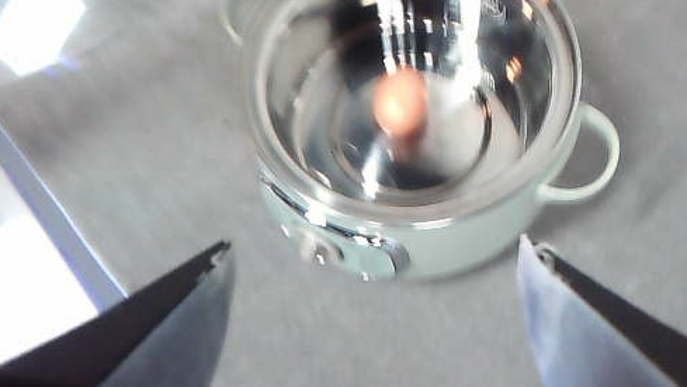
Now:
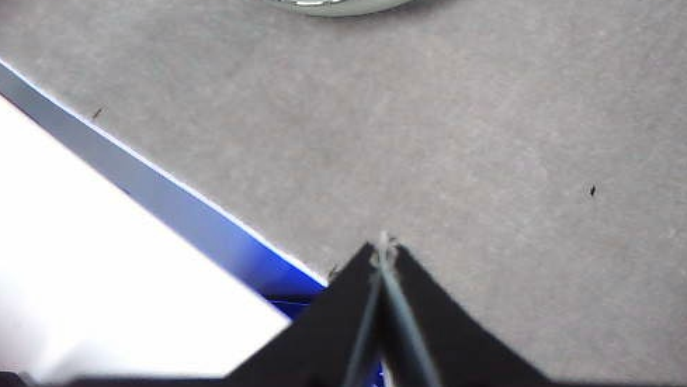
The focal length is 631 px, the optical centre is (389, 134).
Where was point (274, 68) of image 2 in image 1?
[298, 291]
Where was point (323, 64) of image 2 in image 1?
[341, 300]
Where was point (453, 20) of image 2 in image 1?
[461, 293]
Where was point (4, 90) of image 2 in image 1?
[54, 236]
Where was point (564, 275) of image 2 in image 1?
out of view
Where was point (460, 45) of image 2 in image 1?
[462, 321]
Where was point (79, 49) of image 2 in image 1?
[130, 216]
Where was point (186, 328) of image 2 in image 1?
out of view
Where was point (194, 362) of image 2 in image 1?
out of view
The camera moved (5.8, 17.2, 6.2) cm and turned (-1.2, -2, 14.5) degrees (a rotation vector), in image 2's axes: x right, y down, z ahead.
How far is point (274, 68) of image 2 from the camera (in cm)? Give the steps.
Match in image 1: (298, 291)
Lens distortion: small
Without the rotation = (298, 291) rotated by (1.2, 2, -14.5) degrees = (361, 292)
Shift in y = 292 - 68 = 224 px
Pixels from centre = 292 - 134 = 158 px
Depth = (focal length * move down - pixels from centre * move ahead) / shift = (631 * 17.2 - 158 * 6.2) / 224 = (10853.2 - 979.6) / 224 = 9873.6 / 224 = 44.1 cm
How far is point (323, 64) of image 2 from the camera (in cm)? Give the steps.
Match in image 1: (341, 300)
Lens distortion: small
Without the rotation = (341, 300) rotated by (1.2, 2, -14.5) degrees = (404, 290)
Shift in y = 290 - 64 = 226 px
Pixels from centre = 290 - 134 = 156 px
Depth = (focal length * move down - pixels from centre * move ahead) / shift = (631 * 17.2 - 156 * 6.2) / 226 = (10853.2 - 967.2) / 226 = 9886 / 226 = 43.7 cm
